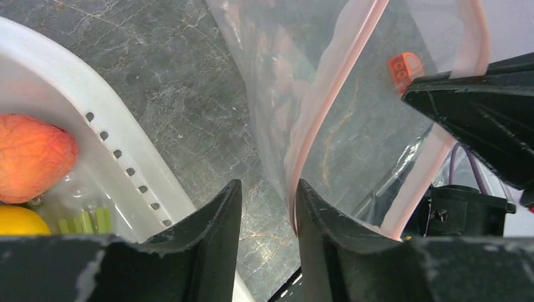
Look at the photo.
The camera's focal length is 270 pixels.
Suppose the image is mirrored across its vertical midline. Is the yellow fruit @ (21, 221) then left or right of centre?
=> Right
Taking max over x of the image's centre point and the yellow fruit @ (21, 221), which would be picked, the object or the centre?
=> The centre
